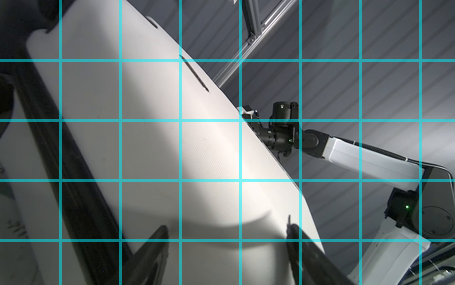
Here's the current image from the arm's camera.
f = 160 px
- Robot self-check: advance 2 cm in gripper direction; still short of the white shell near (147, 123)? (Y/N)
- Y
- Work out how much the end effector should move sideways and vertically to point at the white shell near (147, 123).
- 5.0 cm to the left, 5.3 cm up
